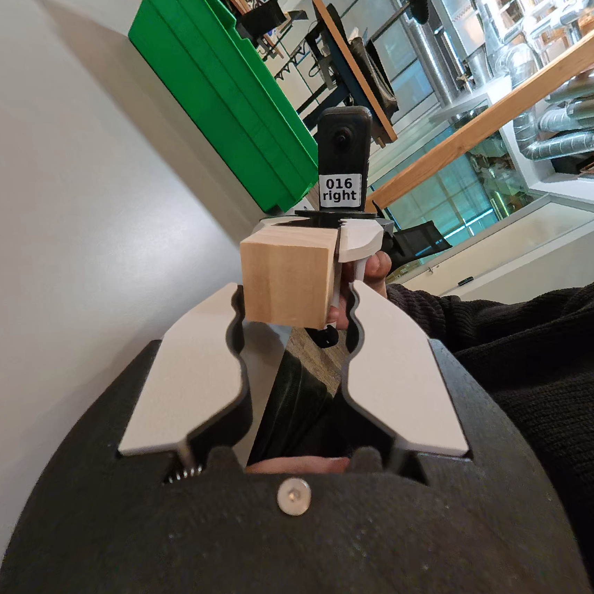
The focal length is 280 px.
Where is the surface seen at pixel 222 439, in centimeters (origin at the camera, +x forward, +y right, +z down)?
(6.9, -1.8, 3.6)

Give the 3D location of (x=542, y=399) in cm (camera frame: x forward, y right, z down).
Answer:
(24.0, 21.5, 9.0)

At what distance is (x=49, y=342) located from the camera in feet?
0.418

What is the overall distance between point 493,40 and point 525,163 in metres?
1.471

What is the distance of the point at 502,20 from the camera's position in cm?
337.8

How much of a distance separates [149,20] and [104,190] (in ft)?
0.962

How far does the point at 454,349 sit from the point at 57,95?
478mm

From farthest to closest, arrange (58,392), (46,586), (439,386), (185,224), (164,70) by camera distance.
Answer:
1. (164,70)
2. (185,224)
3. (58,392)
4. (439,386)
5. (46,586)

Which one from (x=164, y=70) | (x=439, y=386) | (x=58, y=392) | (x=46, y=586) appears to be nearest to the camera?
(x=46, y=586)

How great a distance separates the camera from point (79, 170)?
0.194m

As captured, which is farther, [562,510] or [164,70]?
[164,70]

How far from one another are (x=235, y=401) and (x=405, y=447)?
0.041 m

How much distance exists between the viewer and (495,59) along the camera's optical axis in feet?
11.489

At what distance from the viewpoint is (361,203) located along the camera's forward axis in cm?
26.7

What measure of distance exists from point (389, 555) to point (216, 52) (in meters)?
0.459

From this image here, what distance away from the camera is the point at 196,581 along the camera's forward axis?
3.9 centimetres

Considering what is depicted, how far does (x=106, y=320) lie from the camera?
0.503ft

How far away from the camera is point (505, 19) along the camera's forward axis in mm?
3368

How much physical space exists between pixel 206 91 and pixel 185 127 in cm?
5.5

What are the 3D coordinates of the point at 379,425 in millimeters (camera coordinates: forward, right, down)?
(64, 19, 30)

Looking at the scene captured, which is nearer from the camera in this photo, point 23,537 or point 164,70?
point 23,537

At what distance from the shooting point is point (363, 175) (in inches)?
9.93
